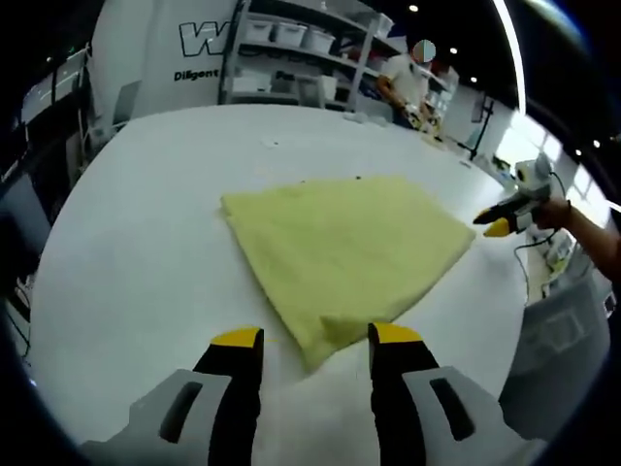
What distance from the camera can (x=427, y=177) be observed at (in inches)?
20.30

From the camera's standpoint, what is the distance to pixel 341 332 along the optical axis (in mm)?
140

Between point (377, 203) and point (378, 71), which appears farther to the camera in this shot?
point (378, 71)

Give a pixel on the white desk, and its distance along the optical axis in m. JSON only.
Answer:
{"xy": [146, 252], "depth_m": 0.159}

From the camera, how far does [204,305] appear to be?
14.4 centimetres

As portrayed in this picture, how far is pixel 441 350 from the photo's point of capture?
14.9 cm

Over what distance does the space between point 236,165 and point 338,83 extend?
304.4cm

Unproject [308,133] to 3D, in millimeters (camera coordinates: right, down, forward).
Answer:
(-20, -283, 541)

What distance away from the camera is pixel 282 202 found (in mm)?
257

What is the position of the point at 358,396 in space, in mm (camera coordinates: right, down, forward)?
(32, 122, 115)

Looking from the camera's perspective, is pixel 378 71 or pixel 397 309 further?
pixel 378 71

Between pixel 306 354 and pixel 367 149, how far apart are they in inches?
21.69

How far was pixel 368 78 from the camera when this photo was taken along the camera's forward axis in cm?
263.6

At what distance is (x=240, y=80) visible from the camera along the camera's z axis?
1.439 meters

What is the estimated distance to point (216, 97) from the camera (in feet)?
6.031

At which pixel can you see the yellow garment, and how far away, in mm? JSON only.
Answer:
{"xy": [344, 251], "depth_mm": 216}

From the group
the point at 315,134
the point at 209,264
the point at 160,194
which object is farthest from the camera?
the point at 315,134

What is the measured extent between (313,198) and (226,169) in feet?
0.508

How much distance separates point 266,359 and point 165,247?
0.488ft
